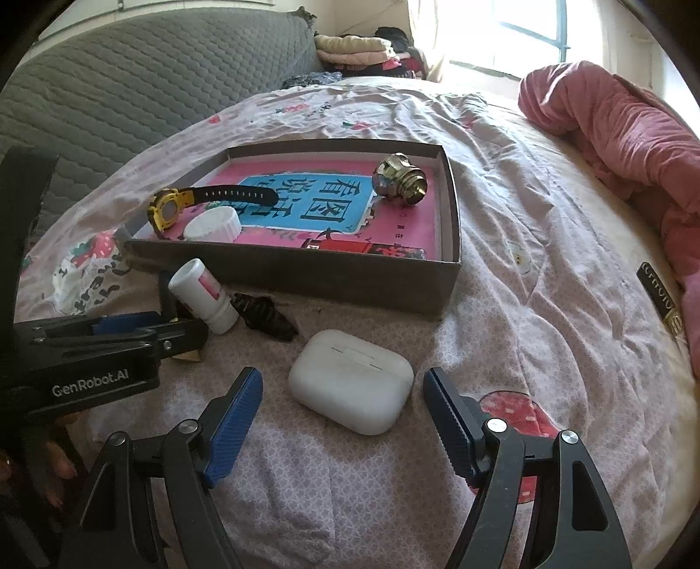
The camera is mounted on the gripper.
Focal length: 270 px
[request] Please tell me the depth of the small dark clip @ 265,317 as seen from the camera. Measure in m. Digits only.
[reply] 0.153
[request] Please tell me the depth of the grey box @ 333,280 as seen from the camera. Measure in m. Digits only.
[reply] 0.152
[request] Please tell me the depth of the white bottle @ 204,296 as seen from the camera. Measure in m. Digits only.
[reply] 0.137
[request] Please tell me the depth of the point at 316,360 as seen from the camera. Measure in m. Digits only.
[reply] 0.129
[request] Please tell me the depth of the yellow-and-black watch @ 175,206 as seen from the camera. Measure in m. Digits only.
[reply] 0.229
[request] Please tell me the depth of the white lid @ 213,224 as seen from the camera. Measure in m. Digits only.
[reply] 0.192
